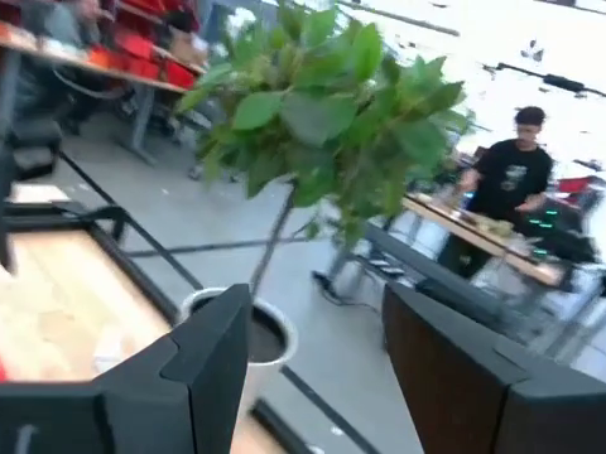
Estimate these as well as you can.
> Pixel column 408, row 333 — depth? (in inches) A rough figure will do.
About 4 in
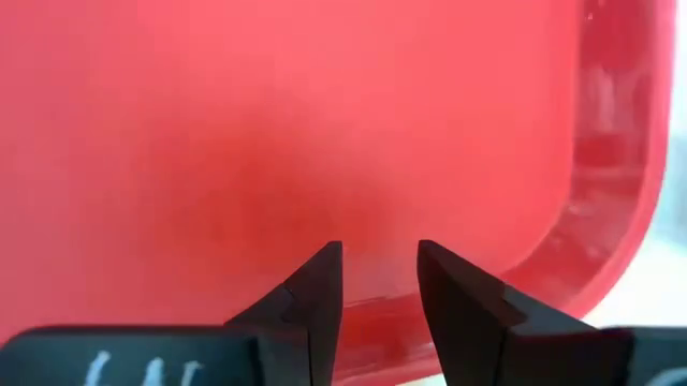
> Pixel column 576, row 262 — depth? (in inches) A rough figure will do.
About 6 in
